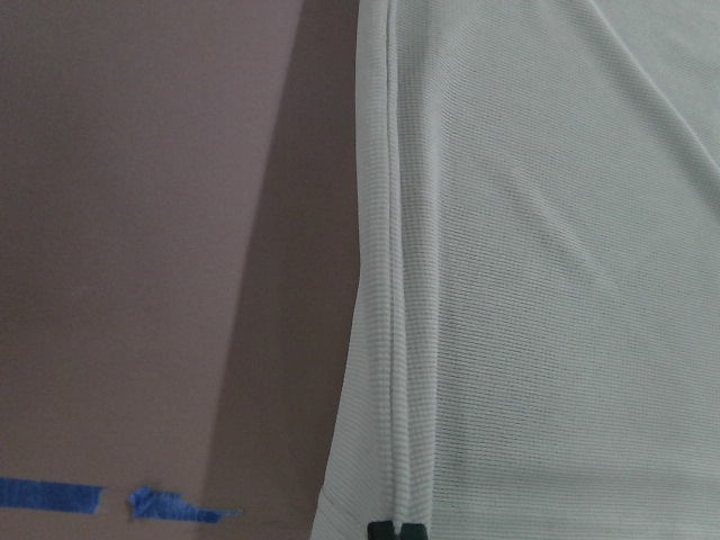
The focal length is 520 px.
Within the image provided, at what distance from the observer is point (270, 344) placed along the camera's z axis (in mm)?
228

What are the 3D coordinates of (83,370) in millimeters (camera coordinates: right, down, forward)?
(-108, 38, 204)

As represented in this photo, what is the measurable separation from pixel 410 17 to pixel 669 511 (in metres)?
0.297

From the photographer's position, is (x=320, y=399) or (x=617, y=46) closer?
(x=320, y=399)

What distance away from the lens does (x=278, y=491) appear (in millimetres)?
220

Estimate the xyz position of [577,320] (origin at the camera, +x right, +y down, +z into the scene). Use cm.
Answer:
(11.5, 2.5, 27.7)

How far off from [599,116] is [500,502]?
0.217 metres

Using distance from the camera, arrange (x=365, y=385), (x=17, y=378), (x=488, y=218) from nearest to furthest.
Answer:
(x=365, y=385) < (x=17, y=378) < (x=488, y=218)

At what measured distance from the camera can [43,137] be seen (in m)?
0.212

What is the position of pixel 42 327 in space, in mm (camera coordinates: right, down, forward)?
(-123, 21, 201)

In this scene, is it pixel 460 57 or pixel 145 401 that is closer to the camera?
pixel 145 401

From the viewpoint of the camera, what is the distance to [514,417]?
0.259 m

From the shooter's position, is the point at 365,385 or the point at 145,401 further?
the point at 145,401

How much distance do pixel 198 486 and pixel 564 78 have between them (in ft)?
0.917

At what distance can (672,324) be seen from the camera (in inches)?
11.77

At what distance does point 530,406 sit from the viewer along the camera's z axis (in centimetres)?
26.3

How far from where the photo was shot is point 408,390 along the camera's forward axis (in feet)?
0.545

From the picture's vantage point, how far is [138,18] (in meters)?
0.231

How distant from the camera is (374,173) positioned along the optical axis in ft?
0.643

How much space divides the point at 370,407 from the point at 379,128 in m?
0.107

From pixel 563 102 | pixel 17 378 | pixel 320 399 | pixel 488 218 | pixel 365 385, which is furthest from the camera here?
pixel 563 102

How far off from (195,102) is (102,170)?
50mm

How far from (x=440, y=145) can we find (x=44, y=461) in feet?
0.724
